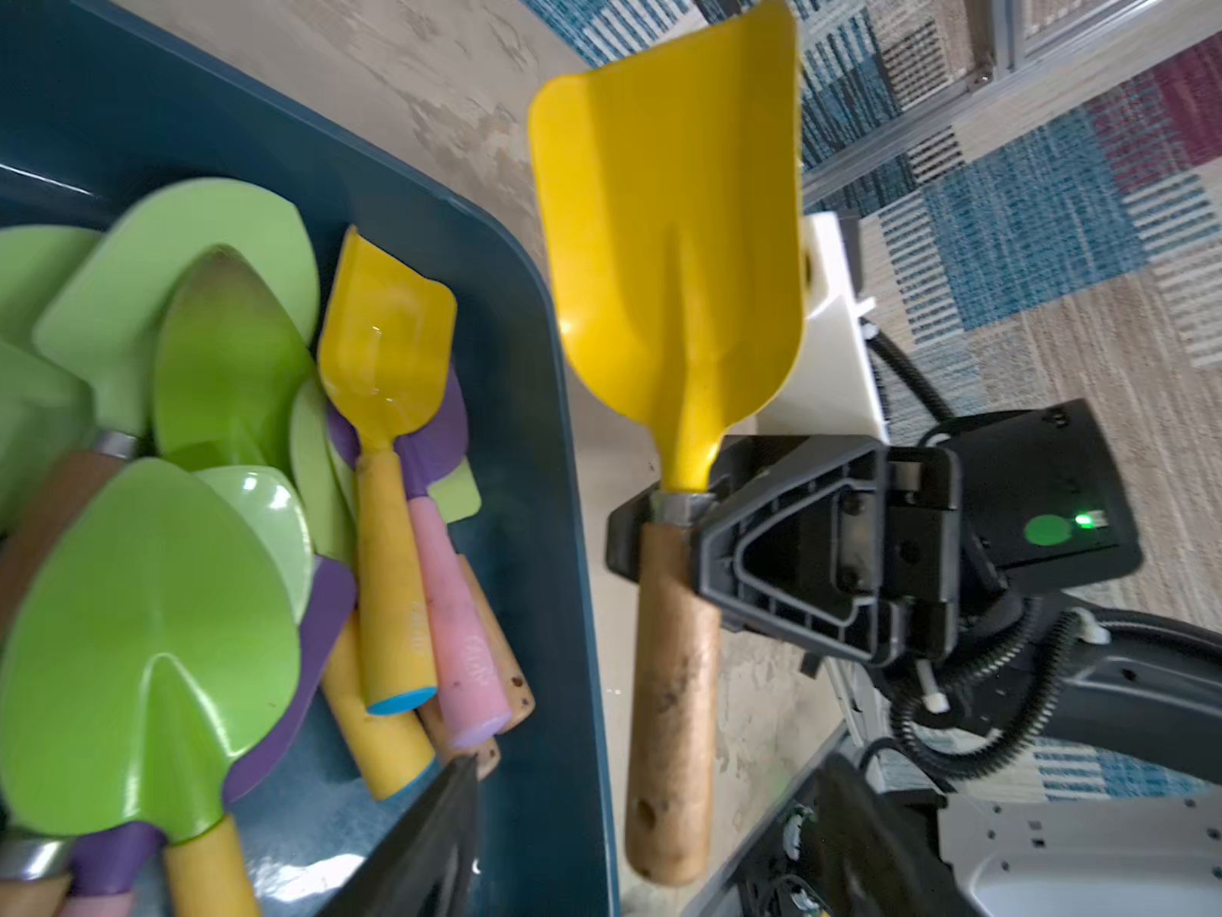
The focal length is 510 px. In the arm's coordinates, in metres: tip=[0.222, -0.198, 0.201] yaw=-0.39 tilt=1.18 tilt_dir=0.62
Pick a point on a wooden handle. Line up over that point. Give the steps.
Wooden handle: pixel (677, 644)
Where the gripper would land: (293, 718)
Error right in the picture ≈ 0.022 m
Error up in the picture ≈ 0.017 m
Picture right, in the arm's axes = (cos(yaw), sin(yaw)) = (cos(-0.39), sin(-0.39)) = (0.925, -0.380)
Picture up, in the arm's axes = (-sin(yaw), cos(yaw)) = (0.380, 0.925)
Move = error right × picture right + error up × picture up = 0.022 × (0.925, -0.380) + 0.017 × (0.380, 0.925) = (0.027, 0.007) m
Target = tip + move = (0.222, -0.198) + (0.027, 0.007) = (0.249, -0.191) m
Length of the move = √(0.027² + 0.007²) = 0.028 m
Lined up already (within 0.02 m)? 0.028 ≥ 0.02, so no
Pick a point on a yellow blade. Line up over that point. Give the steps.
Yellow blade: pixel (667, 154)
Where the gripper would land: (293, 718)
Error right in the picture ≈ -0.011 m (measured in the arm's xy plane; from this camera angle, the point appears right of the landing spot)
Error up in the picture ≈ 0.127 m
Picture right, in the arm's axes = (cos(yaw), sin(yaw)) = (cos(-0.39), sin(-0.39)) = (0.925, -0.380)
Picture up, in the arm's axes = (-sin(yaw), cos(yaw)) = (0.380, 0.925)
Move = error right × picture right + error up × picture up = -0.011 × (0.925, -0.380) + 0.127 × (0.380, 0.925) = (0.038, 0.122) m
Target = tip + move = (0.222, -0.198) + (0.038, 0.122) = (0.260, -0.076) m
Length of the move = √(0.038² + 0.122²) = 0.128 m
Lined up already (within 0.02 m)? 0.128 ≥ 0.02, so no
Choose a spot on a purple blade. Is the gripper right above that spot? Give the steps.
Purple blade: pixel (331, 600)
Where the gripper would land: (293, 718)
Error right in the picture ≈ 0.000 m
Error up in the picture ≈ 0.040 m
Picture right, in the arm's axes = (cos(yaw), sin(yaw)) = (cos(-0.39), sin(-0.39)) = (0.925, -0.380)
Picture up, in the arm's axes = (-sin(yaw), cos(yaw)) = (0.380, 0.925)
Move = error right × picture right + error up × picture up = 0.000 × (0.925, -0.380) + 0.040 × (0.380, 0.925) = (0.015, 0.037) m
Target = tip + move = (0.222, -0.198) + (0.015, 0.037) = (0.237, -0.161) m
Length of the move = √(0.015² + 0.037²) = 0.040 m
Lined up (within 0.02 m)? 0.040 ≥ 0.02, so no
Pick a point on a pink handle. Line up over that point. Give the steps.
Pink handle: pixel (474, 701)
Where the gripper would land: (293, 718)
Error right in the picture ≈ 0.047 m
Error up in the picture ≈ 0.005 m
Picture right, in the arm's axes = (cos(yaw), sin(yaw)) = (cos(-0.39), sin(-0.39)) = (0.925, -0.380)
Picture up, in the arm's axes = (-sin(yaw), cos(yaw)) = (0.380, 0.925)
Move = error right × picture right + error up × picture up = 0.047 × (0.925, -0.380) + 0.005 × (0.380, 0.925) = (0.045, -0.013) m
Target = tip + move = (0.222, -0.198) + (0.045, -0.013) = (0.267, -0.211) m
Length of the move = √(0.045² + (-0.013)²) = 0.047 m
Lined up already (within 0.02 m)? 0.047 ≥ 0.02, so no
